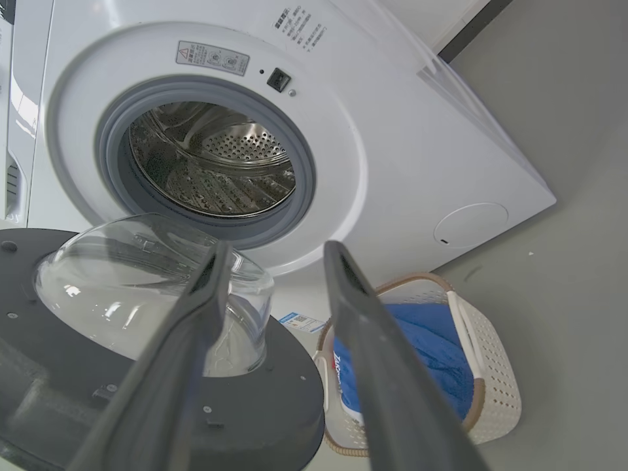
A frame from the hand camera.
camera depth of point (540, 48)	72.3 centimetres
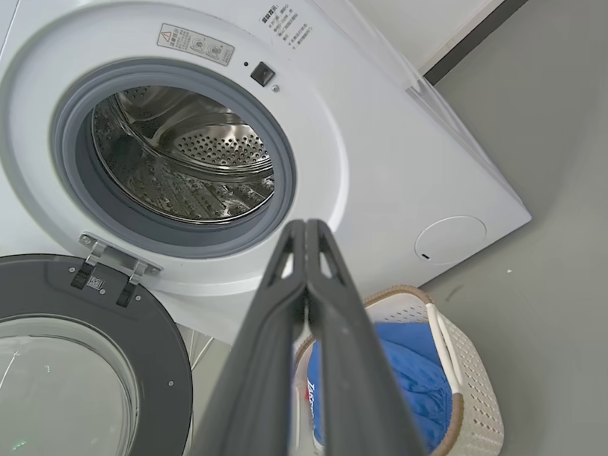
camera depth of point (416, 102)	44.5 centimetres
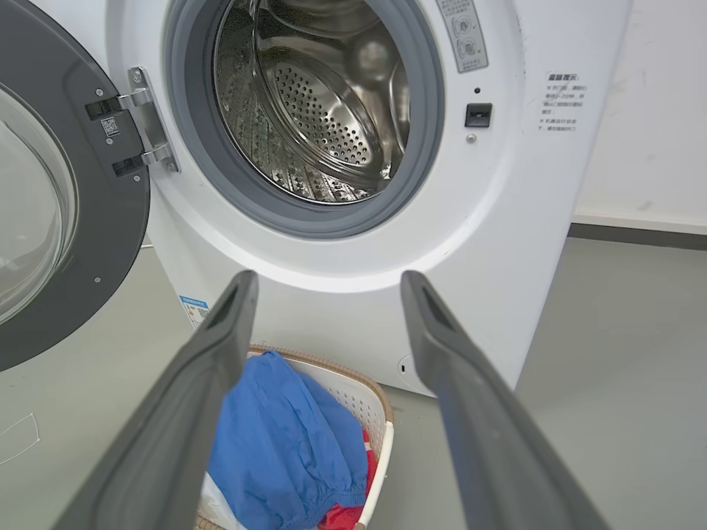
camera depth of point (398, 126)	75.2 centimetres
